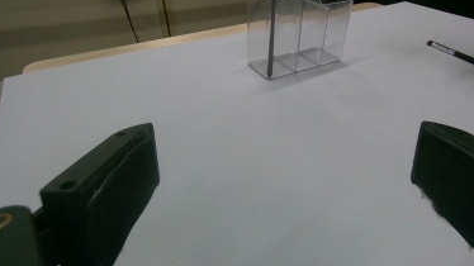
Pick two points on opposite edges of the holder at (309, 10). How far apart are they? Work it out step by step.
Real size ≈ 13.4 cm
Opposite edges: (247, 34), (348, 24)
Apparent size = √((348 − 247)² + (34 − 24)²) = 101 px
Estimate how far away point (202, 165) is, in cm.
23.2
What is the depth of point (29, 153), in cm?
24.1
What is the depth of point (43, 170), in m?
0.226
